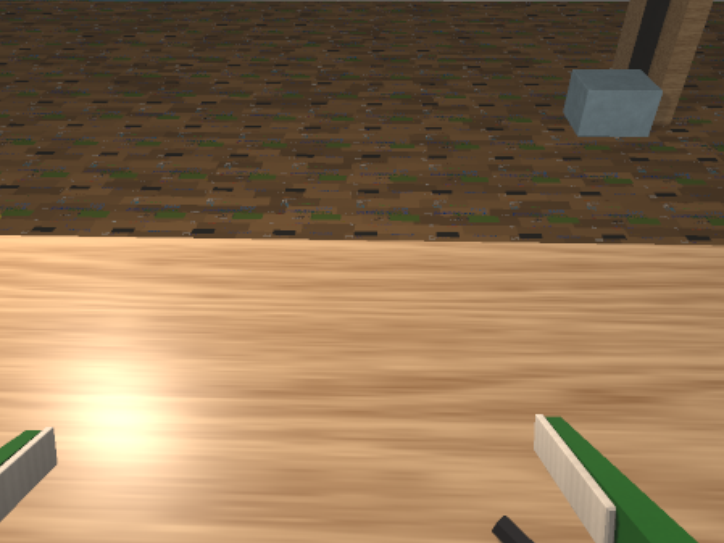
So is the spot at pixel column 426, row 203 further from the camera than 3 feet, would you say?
Yes.

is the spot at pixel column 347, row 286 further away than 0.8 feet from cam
Yes.

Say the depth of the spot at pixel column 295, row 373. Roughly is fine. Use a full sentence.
The distance between the lens and the spot at pixel column 295, row 373 is 1 foot.

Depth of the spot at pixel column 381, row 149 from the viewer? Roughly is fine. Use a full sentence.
As far as I can tell, the spot at pixel column 381, row 149 is 7 feet from the camera.

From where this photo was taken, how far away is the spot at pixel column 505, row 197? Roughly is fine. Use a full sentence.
In camera coordinates, the spot at pixel column 505, row 197 has a depth of 6 feet.

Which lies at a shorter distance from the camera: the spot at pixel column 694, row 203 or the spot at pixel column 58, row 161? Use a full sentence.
Of the spot at pixel column 58, row 161 and the spot at pixel column 694, row 203, the one nearer the lens is the spot at pixel column 694, row 203.

